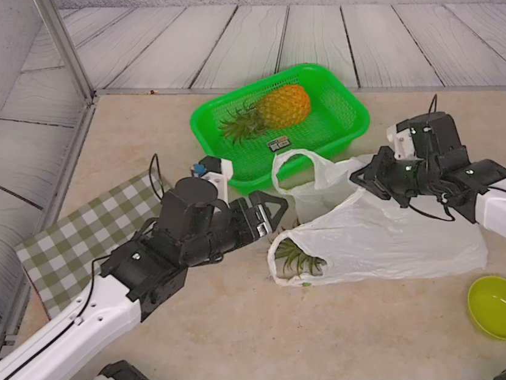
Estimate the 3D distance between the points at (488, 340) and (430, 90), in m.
0.65
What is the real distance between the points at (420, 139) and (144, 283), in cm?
42.5
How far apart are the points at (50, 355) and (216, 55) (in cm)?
83.5
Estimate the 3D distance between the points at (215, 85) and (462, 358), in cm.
85.0
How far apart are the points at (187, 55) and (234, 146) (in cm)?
27.3
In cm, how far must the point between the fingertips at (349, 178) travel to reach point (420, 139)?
19.8
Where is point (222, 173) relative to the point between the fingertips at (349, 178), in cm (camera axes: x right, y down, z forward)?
-21.6, -2.3, -12.9
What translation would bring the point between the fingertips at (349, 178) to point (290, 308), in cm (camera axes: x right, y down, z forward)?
-10.8, 24.7, 2.3
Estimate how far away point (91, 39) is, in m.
1.15
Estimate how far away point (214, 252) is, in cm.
64.3
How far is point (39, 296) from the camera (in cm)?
87.5
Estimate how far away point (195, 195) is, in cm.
58.4
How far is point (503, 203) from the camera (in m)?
0.57
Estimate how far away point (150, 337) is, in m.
0.84
